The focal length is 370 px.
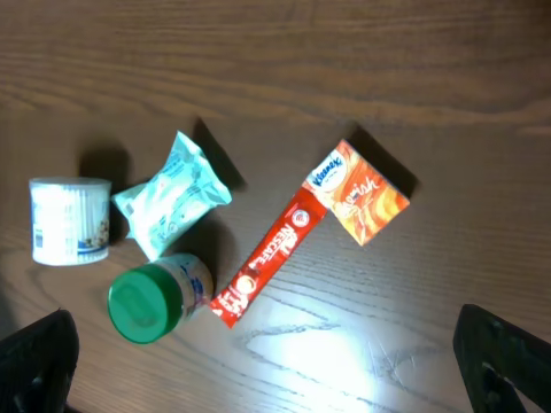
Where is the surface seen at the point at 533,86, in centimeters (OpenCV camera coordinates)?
(19.0, -8.8, 28.0)

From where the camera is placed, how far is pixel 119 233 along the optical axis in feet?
1.377

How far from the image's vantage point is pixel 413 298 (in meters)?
0.319

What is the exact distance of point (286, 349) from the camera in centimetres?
36.2

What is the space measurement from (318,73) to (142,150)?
8.02 inches

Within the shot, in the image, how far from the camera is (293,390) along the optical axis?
1.190ft

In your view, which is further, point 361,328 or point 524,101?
point 361,328

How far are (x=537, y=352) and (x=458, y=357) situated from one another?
0.095 ft

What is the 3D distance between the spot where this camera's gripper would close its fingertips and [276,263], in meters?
0.254

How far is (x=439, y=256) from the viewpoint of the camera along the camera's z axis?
1.018 ft

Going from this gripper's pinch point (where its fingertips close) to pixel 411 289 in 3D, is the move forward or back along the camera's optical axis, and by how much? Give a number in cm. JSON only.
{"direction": "forward", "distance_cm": 22.5}

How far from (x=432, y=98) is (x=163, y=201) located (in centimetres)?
25.5

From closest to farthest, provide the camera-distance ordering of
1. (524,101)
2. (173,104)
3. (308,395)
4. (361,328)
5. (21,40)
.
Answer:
(524,101) < (361,328) < (308,395) < (173,104) < (21,40)

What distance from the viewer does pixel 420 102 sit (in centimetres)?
30.6

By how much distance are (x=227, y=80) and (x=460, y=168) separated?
22.2 centimetres

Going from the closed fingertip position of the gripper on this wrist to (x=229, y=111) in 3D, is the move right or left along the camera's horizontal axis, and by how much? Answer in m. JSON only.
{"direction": "left", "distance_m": 0.041}

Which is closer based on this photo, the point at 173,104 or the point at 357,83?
the point at 357,83

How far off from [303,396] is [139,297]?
0.184 metres

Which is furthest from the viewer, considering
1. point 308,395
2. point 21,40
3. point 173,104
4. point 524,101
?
point 21,40

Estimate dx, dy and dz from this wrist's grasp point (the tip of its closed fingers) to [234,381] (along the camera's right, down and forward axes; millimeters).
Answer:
(-38, 147, 289)

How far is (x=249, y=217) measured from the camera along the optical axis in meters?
0.364

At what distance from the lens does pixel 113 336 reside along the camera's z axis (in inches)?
17.17

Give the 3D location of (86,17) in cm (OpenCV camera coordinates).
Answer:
(-21.6, -21.6, 41.3)

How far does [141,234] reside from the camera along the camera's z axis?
0.384 metres

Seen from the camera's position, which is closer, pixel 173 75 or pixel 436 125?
pixel 436 125

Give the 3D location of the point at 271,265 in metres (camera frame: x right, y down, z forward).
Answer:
(-0.004, 0.055, 0.350)

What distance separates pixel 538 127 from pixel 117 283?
14.09 inches
